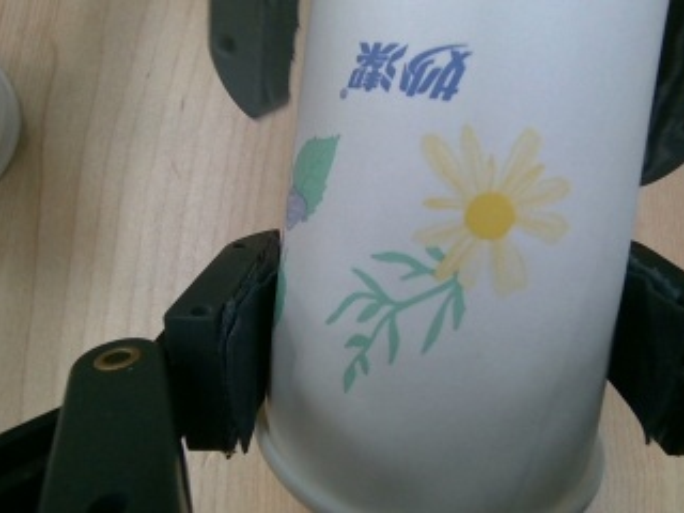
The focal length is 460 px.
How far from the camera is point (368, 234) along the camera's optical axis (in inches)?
2.58

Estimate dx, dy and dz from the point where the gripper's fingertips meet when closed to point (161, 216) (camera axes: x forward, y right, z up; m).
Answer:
(0.055, -0.082, 0.020)

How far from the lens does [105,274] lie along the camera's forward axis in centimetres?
16.1

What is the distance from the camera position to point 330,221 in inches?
2.73

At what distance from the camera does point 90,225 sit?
0.164 meters

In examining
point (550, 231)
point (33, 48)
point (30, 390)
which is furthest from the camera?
point (33, 48)

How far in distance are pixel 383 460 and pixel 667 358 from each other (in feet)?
0.153

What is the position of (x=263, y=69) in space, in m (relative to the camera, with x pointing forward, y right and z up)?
(0.074, -0.012, 0.029)

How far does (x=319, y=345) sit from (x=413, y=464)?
2.3 centimetres

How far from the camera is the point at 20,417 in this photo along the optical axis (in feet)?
0.493

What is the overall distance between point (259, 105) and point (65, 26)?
150 millimetres

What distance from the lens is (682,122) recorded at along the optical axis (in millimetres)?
68

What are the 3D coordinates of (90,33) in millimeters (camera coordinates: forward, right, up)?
(180, -93, 84)

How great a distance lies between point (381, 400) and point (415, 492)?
0.051ft

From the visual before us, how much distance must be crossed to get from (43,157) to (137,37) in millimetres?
56

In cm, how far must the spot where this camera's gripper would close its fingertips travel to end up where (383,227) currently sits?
5.0

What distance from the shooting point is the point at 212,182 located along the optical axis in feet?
0.557

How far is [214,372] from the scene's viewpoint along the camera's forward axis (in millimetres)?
71

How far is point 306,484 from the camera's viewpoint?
0.077m

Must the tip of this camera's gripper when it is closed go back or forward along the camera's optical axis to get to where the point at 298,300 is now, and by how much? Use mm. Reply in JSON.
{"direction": "back", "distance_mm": 35}

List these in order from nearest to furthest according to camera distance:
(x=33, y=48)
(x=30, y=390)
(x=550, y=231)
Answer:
(x=550, y=231), (x=30, y=390), (x=33, y=48)

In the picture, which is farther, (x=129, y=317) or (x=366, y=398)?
(x=129, y=317)

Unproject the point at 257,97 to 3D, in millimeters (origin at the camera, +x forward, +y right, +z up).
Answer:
(75, -13, 25)

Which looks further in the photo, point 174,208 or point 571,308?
point 174,208

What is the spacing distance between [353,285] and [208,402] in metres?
0.029

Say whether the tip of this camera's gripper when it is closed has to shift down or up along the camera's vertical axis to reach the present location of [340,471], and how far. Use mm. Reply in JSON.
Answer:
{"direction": "down", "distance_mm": 27}
